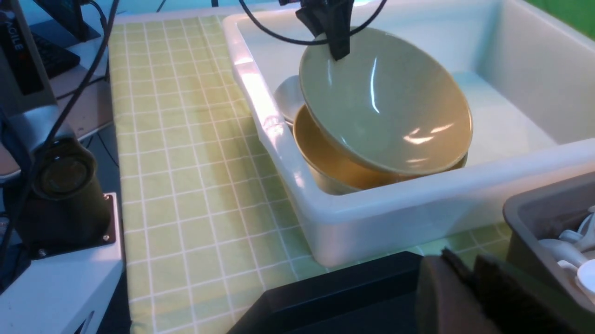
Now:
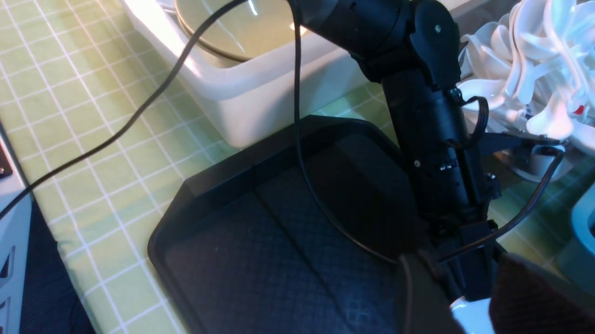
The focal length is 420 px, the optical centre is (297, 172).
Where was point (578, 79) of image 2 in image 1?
out of view
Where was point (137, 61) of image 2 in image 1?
[251, 162]
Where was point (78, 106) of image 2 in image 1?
[189, 193]
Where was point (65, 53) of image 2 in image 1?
[192, 143]
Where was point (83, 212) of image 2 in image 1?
[164, 298]
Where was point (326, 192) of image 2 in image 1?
out of view
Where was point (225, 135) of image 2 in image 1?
[315, 252]
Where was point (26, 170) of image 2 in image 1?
[127, 242]
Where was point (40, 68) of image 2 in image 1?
[167, 152]
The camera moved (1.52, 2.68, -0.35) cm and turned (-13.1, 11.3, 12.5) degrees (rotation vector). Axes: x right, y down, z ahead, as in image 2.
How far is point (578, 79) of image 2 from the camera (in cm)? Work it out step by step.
Match in image 1: out of view, so can't triangulate
Depth ≈ 40.9 cm
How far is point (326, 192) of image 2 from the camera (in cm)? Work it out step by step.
Match in image 1: out of view, so can't triangulate
Depth ≈ 45.4 cm
